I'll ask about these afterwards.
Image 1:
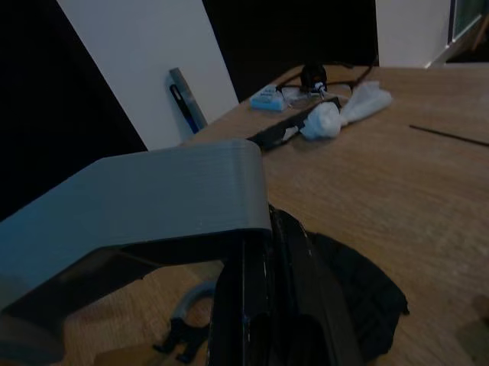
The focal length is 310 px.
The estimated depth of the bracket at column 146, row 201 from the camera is 8.2 centimeters.
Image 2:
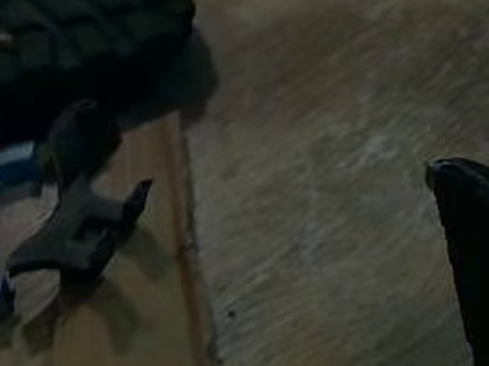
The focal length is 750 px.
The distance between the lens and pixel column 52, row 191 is 24.1 centimeters.
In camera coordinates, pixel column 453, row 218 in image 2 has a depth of 11.0 centimeters.
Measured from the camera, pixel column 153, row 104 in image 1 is 88.1 centimeters away.
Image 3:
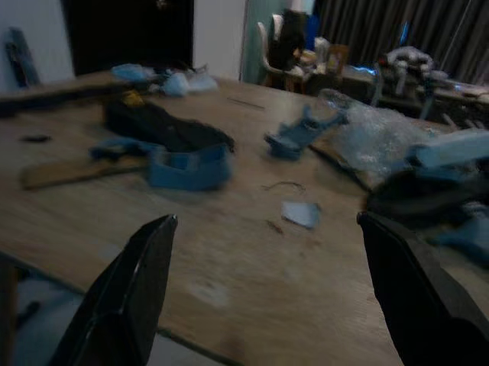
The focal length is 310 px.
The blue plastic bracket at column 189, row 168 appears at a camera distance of 34.6 centimeters.
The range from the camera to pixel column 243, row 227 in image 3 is 29.8 centimeters.
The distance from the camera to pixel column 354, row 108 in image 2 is 26.1 centimeters.
